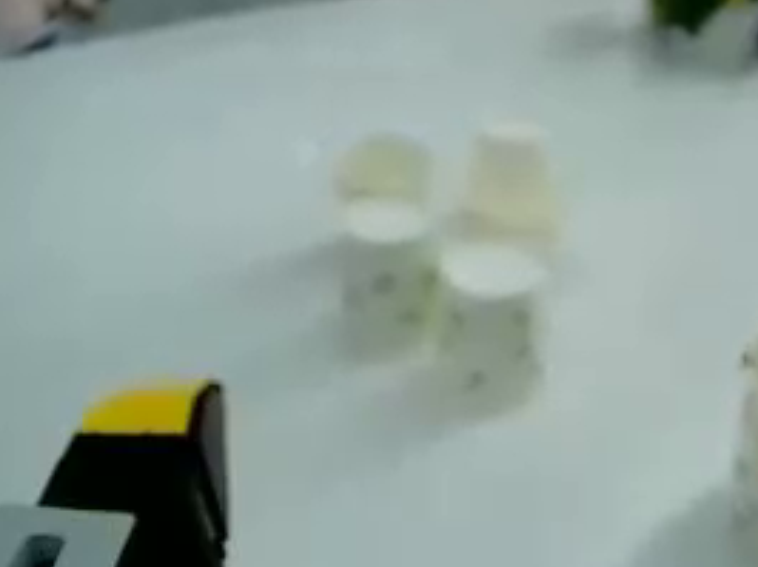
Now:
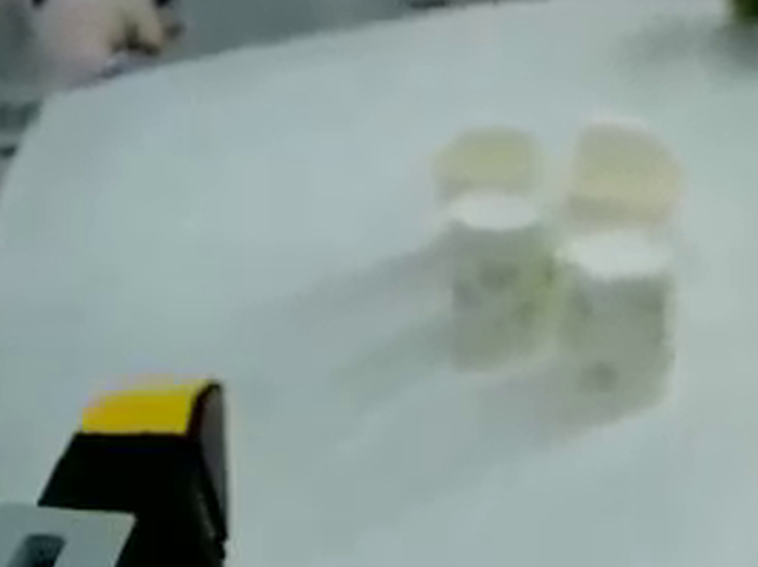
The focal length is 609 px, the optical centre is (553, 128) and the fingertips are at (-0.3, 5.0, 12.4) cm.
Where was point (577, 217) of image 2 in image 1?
[462, 228]
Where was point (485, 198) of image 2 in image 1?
[378, 206]
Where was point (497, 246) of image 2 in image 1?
[379, 257]
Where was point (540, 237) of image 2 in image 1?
[417, 251]
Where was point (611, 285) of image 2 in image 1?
[479, 300]
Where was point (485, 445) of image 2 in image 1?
[369, 443]
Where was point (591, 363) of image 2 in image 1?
[464, 369]
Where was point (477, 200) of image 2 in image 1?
[370, 208]
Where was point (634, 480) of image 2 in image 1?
[498, 480]
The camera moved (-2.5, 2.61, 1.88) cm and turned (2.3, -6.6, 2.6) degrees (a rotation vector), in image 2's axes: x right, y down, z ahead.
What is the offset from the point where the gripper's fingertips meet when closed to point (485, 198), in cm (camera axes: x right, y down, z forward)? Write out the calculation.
Same point in image 1: (378, 206)
Lens distortion: too large to triangulate
Depth ≈ 33.9 cm
Right of the camera = (x - centre x) * depth / focal length = (485 - 553) * 33.9 / 609 = -3.8 cm
Down from the camera = (y - centre y) * depth / focal length = (198 - 128) * 33.9 / 609 = 3.9 cm
From the fingertips = (right, down, depth) - fingertips = (-3.8, 3.9, 33.9) - (-0.3, 5.0, 12.4) = (-3.5, -1.1, 21.5) cm
Between the fingers? no
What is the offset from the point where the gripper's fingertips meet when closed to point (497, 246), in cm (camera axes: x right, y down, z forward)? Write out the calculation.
Same point in image 1: (379, 257)
Lens distortion: too large to triangulate
Depth ≈ 30.5 cm
Right of the camera = (x - centre x) * depth / focal length = (497 - 553) * 30.5 / 609 = -2.8 cm
Down from the camera = (y - centre y) * depth / focal length = (246 - 128) * 30.5 / 609 = 5.9 cm
From the fingertips = (right, down, depth) - fingertips = (-2.8, 5.9, 30.5) - (-0.3, 5.0, 12.4) = (-2.5, 0.9, 18.1) cm
Between the fingers? no
